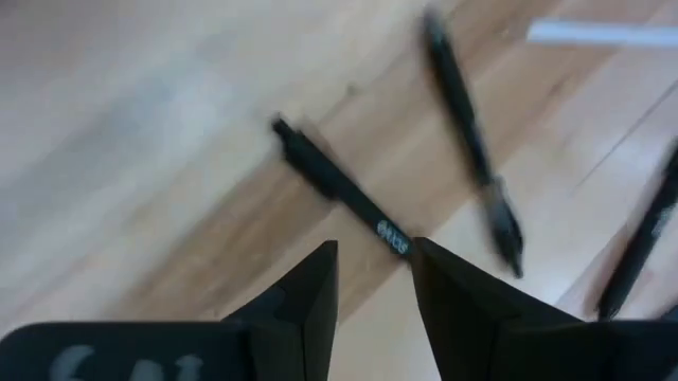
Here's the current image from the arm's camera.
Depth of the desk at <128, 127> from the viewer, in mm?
130 mm
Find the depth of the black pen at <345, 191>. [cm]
15.1 cm
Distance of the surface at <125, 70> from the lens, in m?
0.128 m
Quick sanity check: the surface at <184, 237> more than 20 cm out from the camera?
Nope
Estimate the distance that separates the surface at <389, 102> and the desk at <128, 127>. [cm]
10.9 cm
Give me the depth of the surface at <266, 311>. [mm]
61 mm
